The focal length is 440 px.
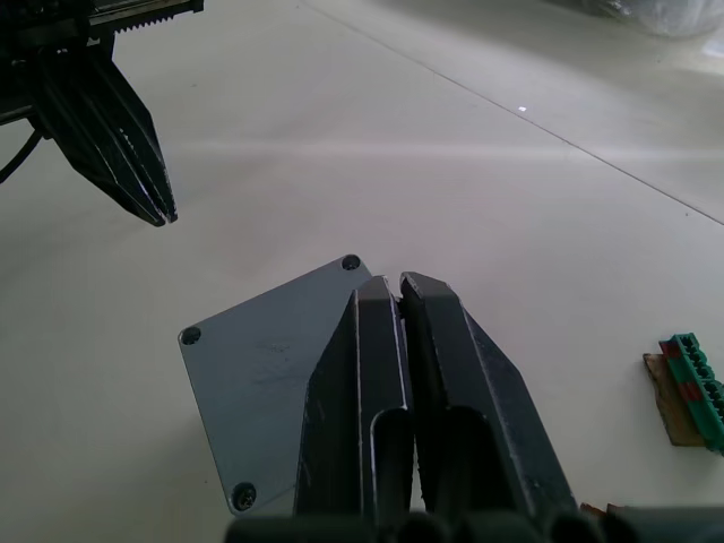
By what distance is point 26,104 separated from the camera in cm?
15.5

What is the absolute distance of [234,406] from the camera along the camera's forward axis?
135 millimetres

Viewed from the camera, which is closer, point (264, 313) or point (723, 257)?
point (264, 313)

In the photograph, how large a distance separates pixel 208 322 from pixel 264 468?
0.180 feet

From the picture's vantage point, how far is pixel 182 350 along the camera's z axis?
148 mm

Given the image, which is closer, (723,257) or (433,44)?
(723,257)

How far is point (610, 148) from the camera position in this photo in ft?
0.942

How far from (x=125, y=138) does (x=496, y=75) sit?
0.971 feet

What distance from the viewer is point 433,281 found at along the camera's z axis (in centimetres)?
8.7

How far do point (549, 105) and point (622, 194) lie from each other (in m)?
0.100

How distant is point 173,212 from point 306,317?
0.064 m

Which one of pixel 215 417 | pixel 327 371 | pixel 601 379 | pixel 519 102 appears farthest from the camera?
pixel 519 102

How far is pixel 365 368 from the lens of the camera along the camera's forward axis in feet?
0.211

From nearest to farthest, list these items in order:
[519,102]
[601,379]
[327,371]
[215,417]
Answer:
[327,371]
[215,417]
[601,379]
[519,102]

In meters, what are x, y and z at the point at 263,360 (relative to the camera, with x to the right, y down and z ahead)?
(-0.032, 0.030, 0.143)

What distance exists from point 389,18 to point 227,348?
1.367 ft

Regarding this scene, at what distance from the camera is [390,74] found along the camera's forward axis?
374 mm

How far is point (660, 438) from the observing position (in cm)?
17.2

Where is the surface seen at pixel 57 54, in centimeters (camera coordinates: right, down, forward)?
(-10.9, -7.6, 15.7)

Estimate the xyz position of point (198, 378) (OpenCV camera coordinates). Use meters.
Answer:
(-0.052, 0.036, 0.142)

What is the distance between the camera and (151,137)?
16.6cm

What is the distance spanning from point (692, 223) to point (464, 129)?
0.152m
